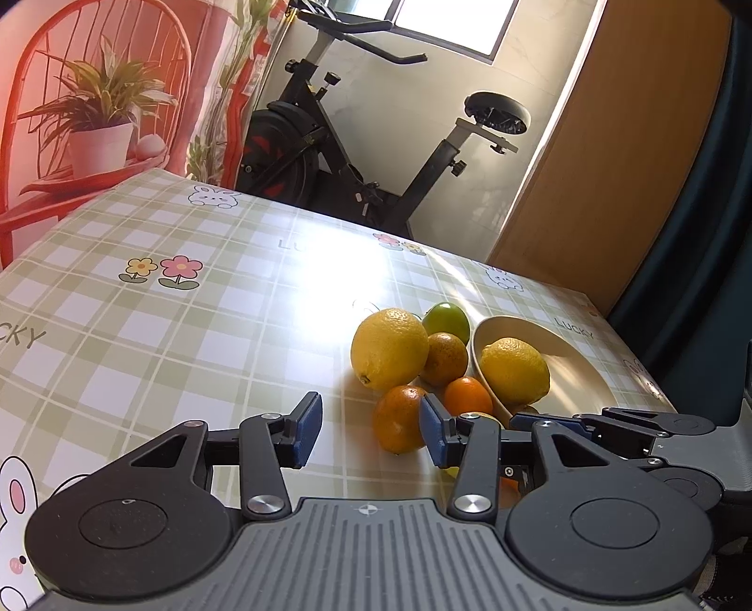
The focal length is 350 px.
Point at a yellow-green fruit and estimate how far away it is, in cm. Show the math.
Position in the image: (390, 342)
Endpoints: (350, 360), (427, 336)
Size in pixels = sqrt((427 - 350)**2 + (360 - 336)**2) = 81 px
Actual size ~ 5.5 cm
Distance = focal length * actual size / size in pixels = 350 * 5.5 / 81 = 23.8 cm
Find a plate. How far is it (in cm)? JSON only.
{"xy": [578, 387], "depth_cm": 33.9}
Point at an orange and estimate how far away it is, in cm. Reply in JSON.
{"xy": [463, 395], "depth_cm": 24.0}
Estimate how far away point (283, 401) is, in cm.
21.8
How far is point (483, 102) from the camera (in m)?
0.749
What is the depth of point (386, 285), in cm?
38.5
